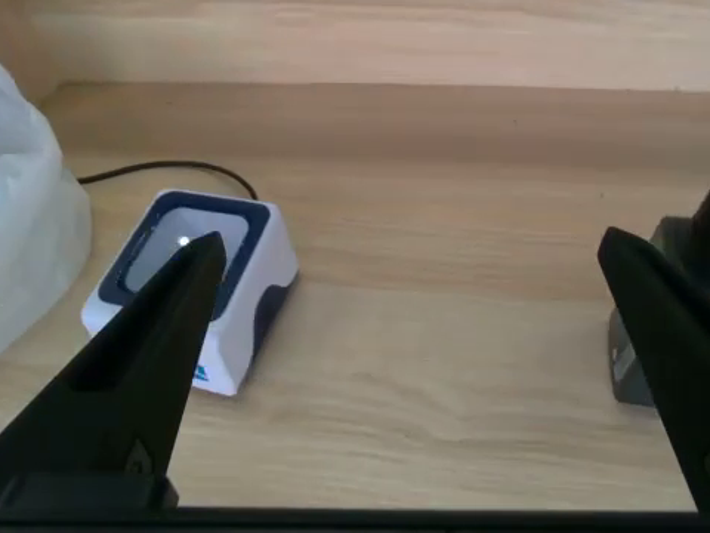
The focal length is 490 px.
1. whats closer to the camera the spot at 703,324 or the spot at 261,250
I'd say the spot at 703,324.
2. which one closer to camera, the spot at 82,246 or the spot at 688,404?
The closer one is the spot at 688,404.
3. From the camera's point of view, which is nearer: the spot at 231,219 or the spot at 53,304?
That's the spot at 231,219.
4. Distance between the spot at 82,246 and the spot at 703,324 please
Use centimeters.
approx 38.7 cm
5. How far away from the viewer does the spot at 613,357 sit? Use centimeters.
Its depth is about 27.3 cm.
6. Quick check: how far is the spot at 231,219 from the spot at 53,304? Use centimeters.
About 15.8 cm.
